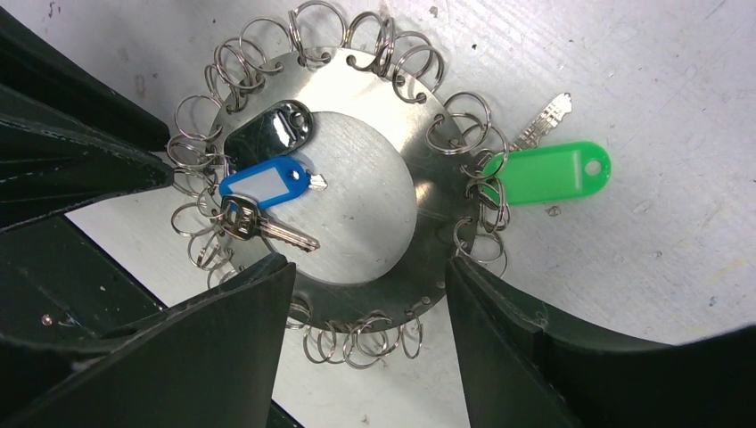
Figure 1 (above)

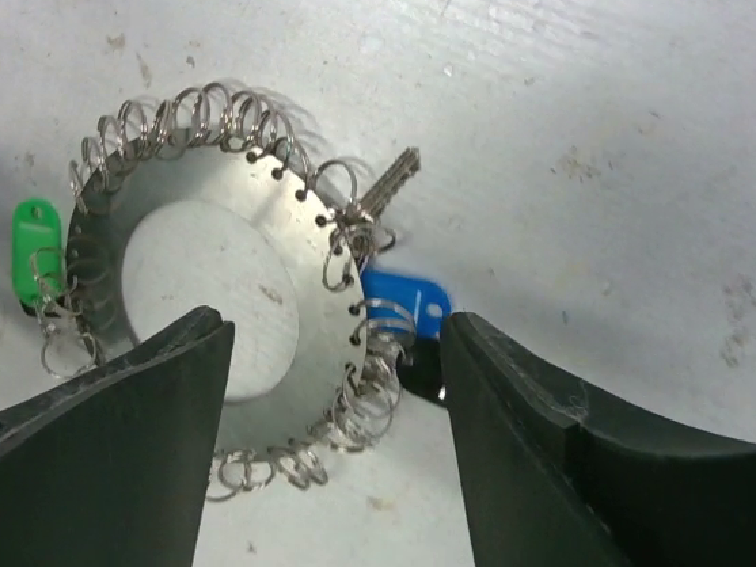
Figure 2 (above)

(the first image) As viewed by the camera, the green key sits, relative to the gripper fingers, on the right.
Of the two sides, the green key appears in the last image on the left.
